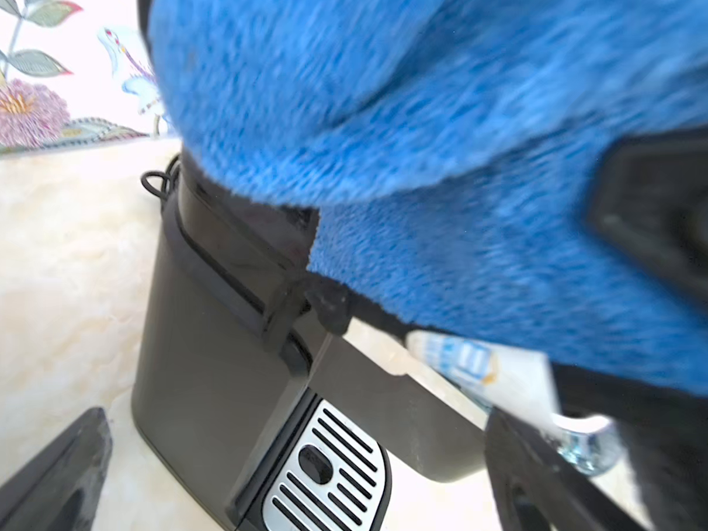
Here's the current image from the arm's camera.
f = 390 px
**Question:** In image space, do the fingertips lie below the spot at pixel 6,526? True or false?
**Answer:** False

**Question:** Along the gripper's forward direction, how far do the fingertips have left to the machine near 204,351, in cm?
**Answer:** 7.6

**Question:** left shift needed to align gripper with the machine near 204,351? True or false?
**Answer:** True

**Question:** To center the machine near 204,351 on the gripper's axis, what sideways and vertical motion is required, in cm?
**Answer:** 4.5 left and 5.3 down

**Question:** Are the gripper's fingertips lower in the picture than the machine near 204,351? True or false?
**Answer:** True

